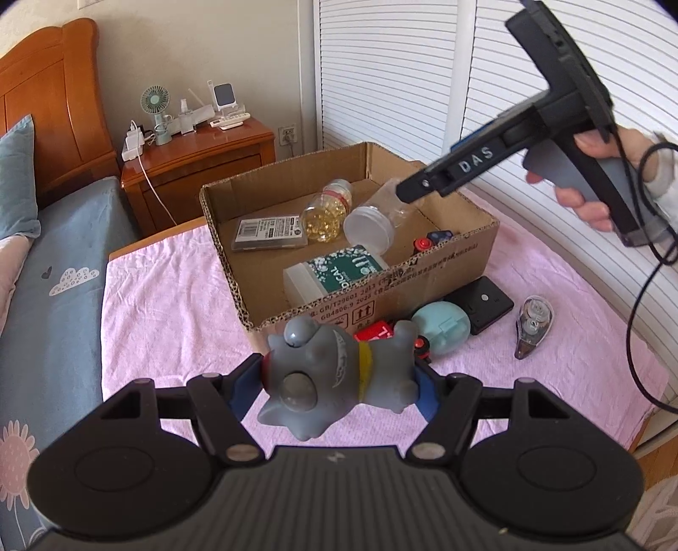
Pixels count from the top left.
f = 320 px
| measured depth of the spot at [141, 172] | 0.71 m |
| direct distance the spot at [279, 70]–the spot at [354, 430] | 1.32 m |
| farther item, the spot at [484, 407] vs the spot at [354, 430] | The spot at [354, 430] |
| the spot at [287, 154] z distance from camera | 1.34 m |
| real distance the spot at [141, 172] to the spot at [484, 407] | 0.92 m |
